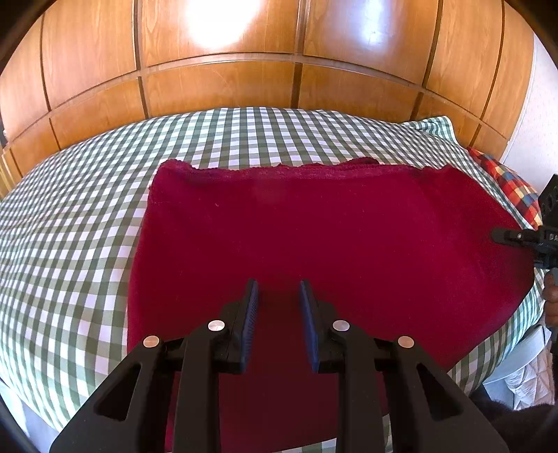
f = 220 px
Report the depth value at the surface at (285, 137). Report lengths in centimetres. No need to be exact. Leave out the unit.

32

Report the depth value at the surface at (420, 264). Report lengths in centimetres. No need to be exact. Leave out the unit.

16

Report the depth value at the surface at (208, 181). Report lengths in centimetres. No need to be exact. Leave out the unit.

19

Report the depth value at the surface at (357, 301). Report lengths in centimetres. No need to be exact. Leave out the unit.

14

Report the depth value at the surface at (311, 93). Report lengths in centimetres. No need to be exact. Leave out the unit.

44

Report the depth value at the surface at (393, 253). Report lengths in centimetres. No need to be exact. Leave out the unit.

17

